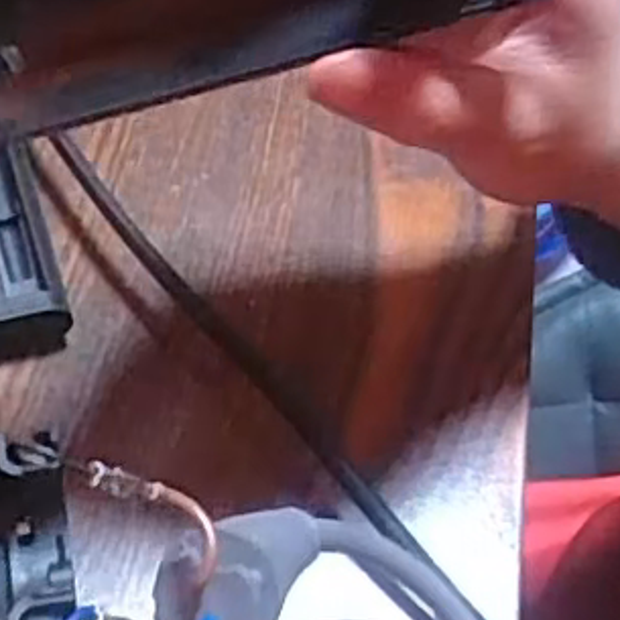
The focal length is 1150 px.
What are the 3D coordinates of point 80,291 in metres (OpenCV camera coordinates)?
(-0.065, -0.005, 0.325)

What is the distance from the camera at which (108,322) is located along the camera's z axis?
1.049ft

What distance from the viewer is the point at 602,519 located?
521mm

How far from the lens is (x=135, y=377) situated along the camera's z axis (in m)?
0.31

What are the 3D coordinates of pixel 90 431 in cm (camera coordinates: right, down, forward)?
(-5.7, 3.2, 30.2)

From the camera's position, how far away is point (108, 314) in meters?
0.32

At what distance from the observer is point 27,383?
304mm

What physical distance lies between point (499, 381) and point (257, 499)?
76 mm

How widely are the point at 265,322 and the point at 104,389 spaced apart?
0.162 ft

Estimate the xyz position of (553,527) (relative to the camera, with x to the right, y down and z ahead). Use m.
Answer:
(0.111, 0.099, 0.570)

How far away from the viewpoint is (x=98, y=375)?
309mm

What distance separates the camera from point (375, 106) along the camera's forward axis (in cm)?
21.4

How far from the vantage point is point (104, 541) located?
0.29 metres

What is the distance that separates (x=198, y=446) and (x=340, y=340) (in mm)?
50

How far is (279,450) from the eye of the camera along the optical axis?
315mm
